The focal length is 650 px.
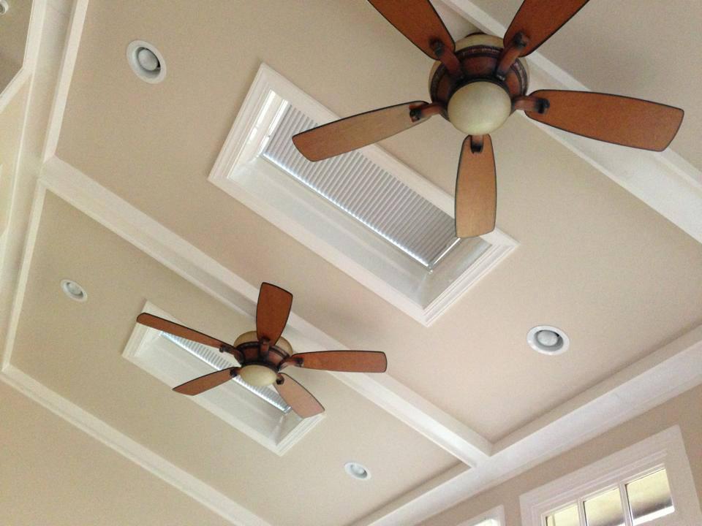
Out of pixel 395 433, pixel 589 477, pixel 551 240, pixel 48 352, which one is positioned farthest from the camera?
pixel 48 352

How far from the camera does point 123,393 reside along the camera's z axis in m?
4.88

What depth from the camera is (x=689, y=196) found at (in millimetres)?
2295

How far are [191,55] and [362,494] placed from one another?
10.3 feet

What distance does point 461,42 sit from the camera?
1.90m

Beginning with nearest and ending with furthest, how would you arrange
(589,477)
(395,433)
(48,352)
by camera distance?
1. (589,477)
2. (395,433)
3. (48,352)

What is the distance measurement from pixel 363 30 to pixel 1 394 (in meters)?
4.61

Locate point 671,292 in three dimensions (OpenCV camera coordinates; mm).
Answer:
(1307, 121, 2656)

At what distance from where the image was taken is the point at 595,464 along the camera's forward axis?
319 centimetres

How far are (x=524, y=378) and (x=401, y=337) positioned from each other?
2.12 ft

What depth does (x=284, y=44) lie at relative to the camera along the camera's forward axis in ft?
8.43

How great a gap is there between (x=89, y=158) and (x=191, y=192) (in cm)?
60

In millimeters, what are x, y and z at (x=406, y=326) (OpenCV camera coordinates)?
(279, 320, 3293)

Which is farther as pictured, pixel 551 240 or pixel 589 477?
pixel 589 477

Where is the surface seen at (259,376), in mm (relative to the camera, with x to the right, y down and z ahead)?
(-450, 561, 3217)

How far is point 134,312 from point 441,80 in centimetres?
286

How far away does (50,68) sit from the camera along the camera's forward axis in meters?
3.00

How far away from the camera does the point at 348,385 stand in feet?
12.0

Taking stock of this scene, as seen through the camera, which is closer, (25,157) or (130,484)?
(25,157)

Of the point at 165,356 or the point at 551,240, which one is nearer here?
the point at 551,240

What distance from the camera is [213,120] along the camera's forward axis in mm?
2949

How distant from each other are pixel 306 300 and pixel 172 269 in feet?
2.50

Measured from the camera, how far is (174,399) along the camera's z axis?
470 cm
